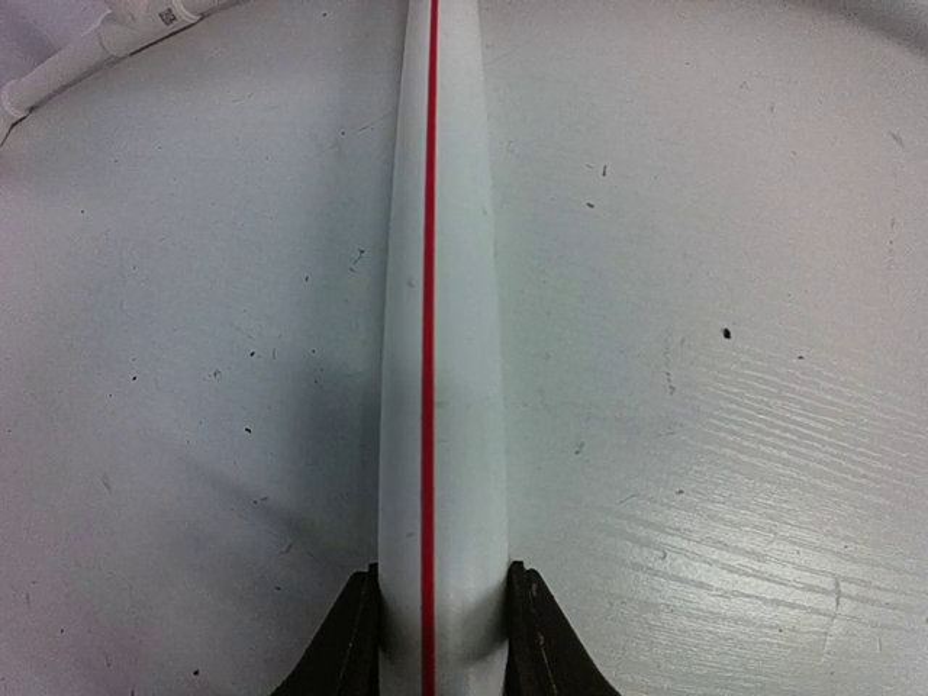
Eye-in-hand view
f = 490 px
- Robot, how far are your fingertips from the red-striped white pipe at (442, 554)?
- About 8 mm straight-line.
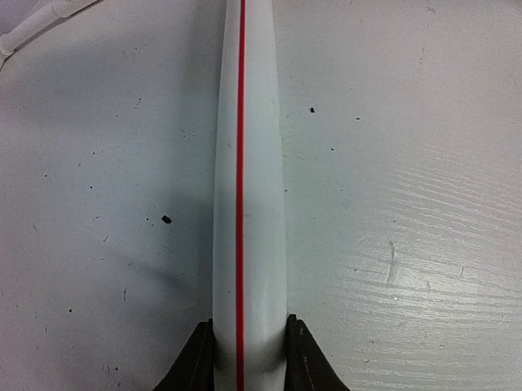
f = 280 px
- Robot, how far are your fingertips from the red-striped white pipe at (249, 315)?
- About 11 mm straight-line.
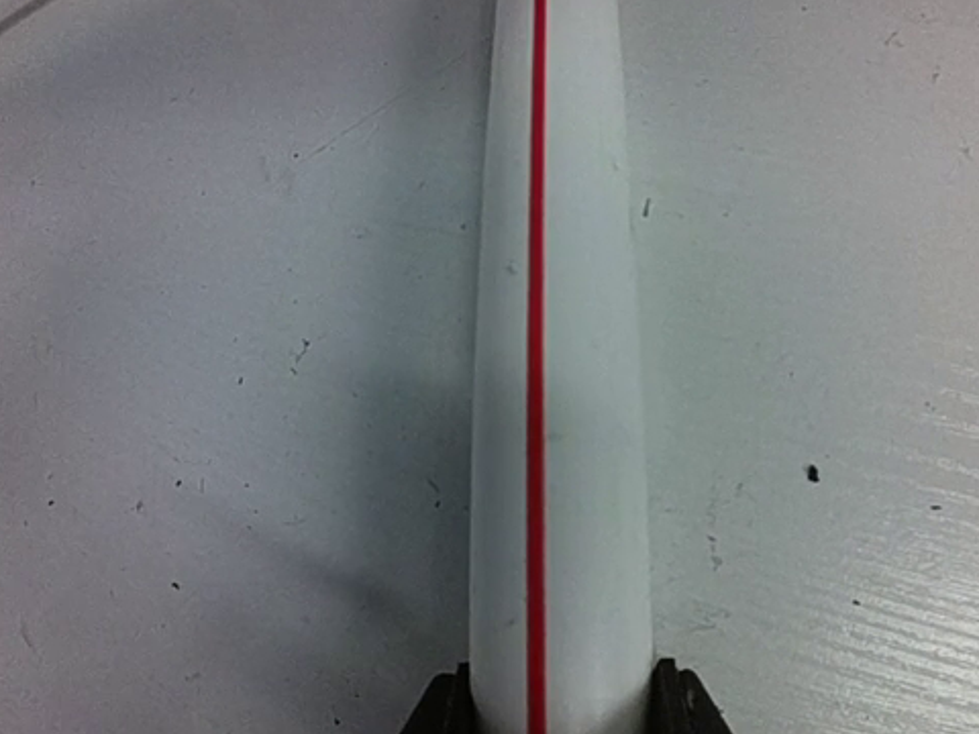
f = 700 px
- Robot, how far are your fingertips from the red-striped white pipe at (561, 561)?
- About 22 mm straight-line.
